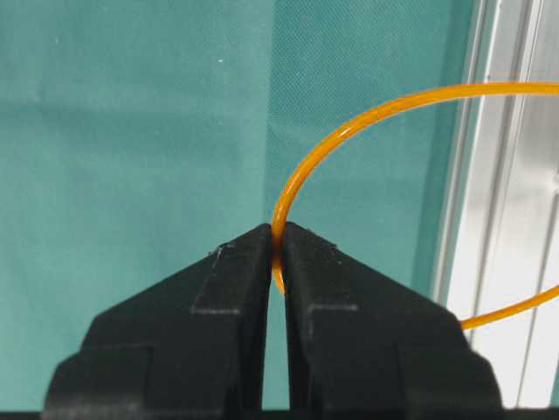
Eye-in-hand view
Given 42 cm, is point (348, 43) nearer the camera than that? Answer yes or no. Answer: yes
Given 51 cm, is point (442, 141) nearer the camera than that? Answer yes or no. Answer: yes
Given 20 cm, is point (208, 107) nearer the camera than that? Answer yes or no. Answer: no
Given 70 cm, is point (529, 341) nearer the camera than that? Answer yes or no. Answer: yes
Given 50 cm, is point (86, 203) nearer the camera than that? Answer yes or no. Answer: yes
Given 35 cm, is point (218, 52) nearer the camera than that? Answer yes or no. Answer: yes
